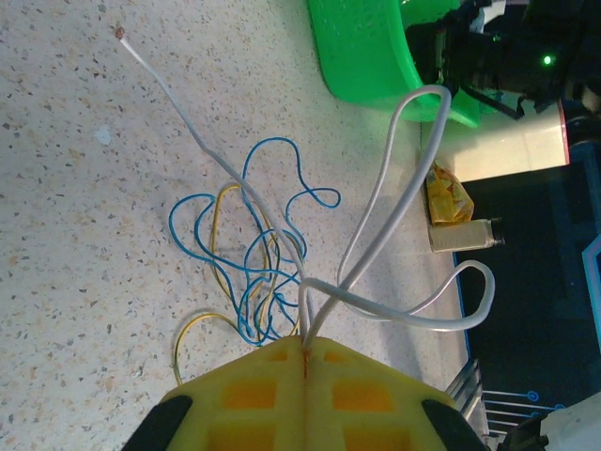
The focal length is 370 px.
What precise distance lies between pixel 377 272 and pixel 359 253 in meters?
0.046

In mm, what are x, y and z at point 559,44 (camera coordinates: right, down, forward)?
(241, -168, 337)

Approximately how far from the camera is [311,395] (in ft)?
0.212

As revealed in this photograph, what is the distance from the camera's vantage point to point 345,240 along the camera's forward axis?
36.6 cm

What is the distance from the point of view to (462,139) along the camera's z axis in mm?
586

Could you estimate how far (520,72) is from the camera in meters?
0.360

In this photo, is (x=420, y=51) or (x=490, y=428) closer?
(x=420, y=51)

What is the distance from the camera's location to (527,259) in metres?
0.674

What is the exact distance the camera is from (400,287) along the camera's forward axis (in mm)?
461

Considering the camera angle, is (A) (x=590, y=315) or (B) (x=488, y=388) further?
(B) (x=488, y=388)

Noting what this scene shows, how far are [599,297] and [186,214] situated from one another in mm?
707

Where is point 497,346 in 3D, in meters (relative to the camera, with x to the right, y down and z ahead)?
(0.380, 0.234, 0.699)

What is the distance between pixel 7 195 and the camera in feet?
0.481

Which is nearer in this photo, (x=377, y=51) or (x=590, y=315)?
(x=377, y=51)

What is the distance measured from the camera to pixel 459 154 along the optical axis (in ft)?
1.978

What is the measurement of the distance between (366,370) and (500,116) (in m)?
0.598

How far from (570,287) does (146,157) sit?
2.371ft
